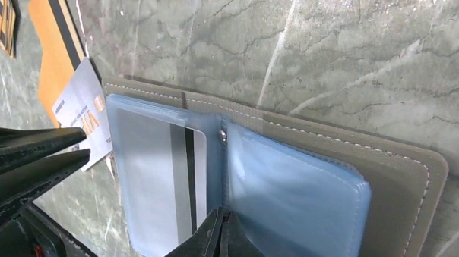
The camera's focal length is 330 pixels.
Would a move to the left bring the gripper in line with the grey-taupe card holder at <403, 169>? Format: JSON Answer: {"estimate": false}
